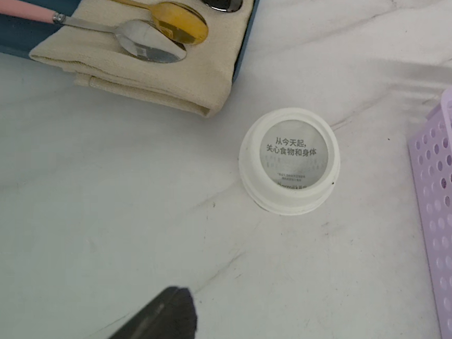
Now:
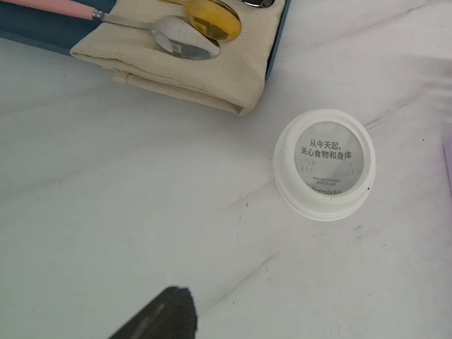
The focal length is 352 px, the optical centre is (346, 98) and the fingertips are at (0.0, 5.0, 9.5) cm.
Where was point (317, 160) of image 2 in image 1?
[282, 157]
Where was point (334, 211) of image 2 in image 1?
[299, 205]
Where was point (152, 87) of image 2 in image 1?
[115, 90]
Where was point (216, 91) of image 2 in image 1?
[182, 93]
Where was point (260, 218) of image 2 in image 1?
[228, 218]
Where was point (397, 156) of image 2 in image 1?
[363, 155]
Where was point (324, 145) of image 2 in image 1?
[290, 143]
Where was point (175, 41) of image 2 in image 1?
[140, 44]
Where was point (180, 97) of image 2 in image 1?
[145, 99]
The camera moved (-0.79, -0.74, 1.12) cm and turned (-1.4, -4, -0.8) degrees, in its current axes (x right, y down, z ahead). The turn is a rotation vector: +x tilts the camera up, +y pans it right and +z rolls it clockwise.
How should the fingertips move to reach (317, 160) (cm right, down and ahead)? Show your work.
Same point in image 1: (282, 157)
Lens distortion: small
Corrected for the turn = (282, 157) rotated by (1.4, 4, 0.8) degrees = (307, 147)
Parallax in y = 147 - 160 = -13 px
Pixels from centre = 147 - 98 = 49 px
Depth = (focal length × move down - pixels from centre × move ahead) / parallax = (352 × (-0.74) - 49 × 1.12) / (-13) = (-260.48 - 54.88) / (-13) = -315.36 / (-13) = 24.3 cm
Right of the camera ≈ -2.0 cm
Down from the camera ≈ 4.0 cm
From the fingertips = (right, down, depth) - fingertips = (-2.0, 4.0, 24.3) - (0.0, 5.0, 9.5) = (-2.0, -1.0, 14.8) cm
Would the fingertips close on that exact spot? no
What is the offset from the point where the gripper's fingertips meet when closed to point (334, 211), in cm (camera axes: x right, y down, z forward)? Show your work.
Same point in image 1: (299, 205)
Lens distortion: small
Corrected for the turn = (299, 205) rotated by (1.4, 4, 0.8) degrees = (323, 194)
Parallax in y = 194 - 211 = -17 px
Pixels from centre = 194 - 98 = 96 px
Depth = (focal length × move down - pixels from centre × move ahead) / parallax = (352 × (-0.74) - 96 × 1.12) / (-17) = (-260.48 - 107.52) / (-17) = -368 / (-17) = 21.6 cm
Right of the camera ≈ -0.8 cm
Down from the camera ≈ 6.5 cm
From the fingertips = (right, down, depth) - fingertips = (-0.8, 6.5, 21.6) - (0.0, 5.0, 9.5) = (-0.8, 1.5, 12.1) cm
Would the fingertips close on that exact spot? no
